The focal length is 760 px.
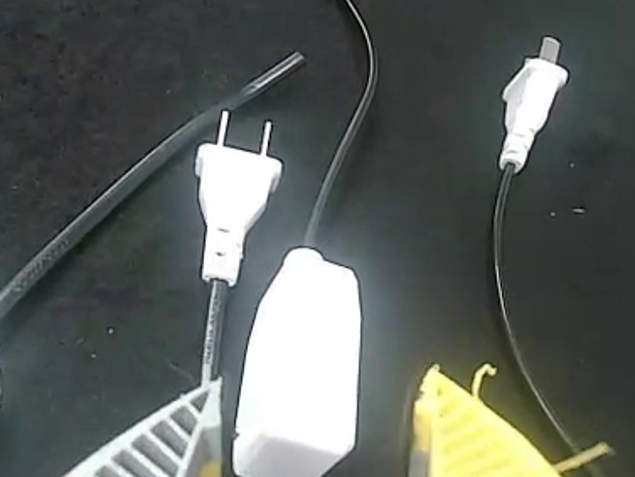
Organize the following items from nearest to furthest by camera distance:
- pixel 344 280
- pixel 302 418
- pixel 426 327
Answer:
pixel 302 418
pixel 344 280
pixel 426 327

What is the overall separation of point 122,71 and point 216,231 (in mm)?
65

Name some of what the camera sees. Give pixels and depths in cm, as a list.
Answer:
- outlet socket [298, 353]: 17.7 cm

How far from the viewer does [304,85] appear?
0.26 metres

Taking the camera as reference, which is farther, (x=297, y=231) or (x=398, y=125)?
(x=398, y=125)

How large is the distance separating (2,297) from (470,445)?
4.81 inches

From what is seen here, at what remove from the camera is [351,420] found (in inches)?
6.70

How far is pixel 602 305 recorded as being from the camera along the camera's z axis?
24.7 centimetres

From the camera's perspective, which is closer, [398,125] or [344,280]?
[344,280]

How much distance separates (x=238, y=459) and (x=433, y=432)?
0.236ft

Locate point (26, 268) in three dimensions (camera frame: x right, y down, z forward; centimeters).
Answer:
(-7.2, 0.7, 18.7)

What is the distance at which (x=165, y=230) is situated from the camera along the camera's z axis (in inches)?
8.32

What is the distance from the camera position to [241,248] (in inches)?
8.27

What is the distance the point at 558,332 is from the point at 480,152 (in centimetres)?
6.8

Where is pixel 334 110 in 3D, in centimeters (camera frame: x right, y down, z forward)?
(0.6, -4.2, 25.4)

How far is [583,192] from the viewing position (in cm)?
27.2

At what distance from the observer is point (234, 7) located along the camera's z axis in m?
0.26

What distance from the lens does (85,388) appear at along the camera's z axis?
0.18 m
